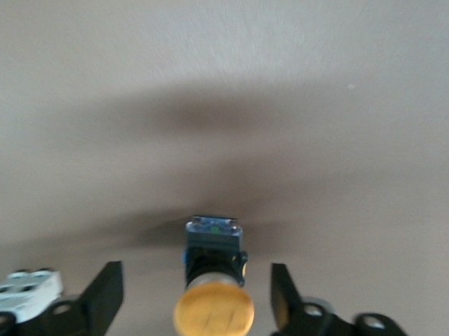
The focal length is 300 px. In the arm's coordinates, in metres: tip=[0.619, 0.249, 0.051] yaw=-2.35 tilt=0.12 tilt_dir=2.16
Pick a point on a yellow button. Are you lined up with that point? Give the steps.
Yellow button: pixel (213, 309)
Going straight down, the gripper lands at: (199, 275)
Offset right in the image ~ 0.008 m
Offset up in the image ~ 0.000 m
Image right, in the arm's axes = (cos(yaw), sin(yaw)) = (cos(-2.35), sin(-2.35)) = (-0.703, -0.711)
Image up, in the arm's axes = (-sin(yaw), cos(yaw)) = (0.711, -0.703)
Move = offset right * image right + offset up * image up = 0.008 * (-0.703, -0.711) + 0.000 * (0.711, -0.703) = (-0.006, -0.006) m
New position = tip + move = (0.619, 0.249) + (-0.006, -0.006) = (0.613, 0.243) m
Distance to move = sqrt((-0.006)**2 + (-0.006)**2) = 0.008 m
Lined up (within 0.02 m)? 0.008 < 0.02, so yes
